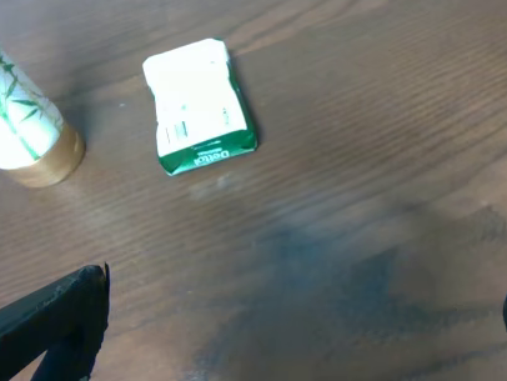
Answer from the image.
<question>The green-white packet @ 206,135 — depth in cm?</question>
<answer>23.3 cm</answer>
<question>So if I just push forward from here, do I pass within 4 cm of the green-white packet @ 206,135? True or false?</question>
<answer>false</answer>
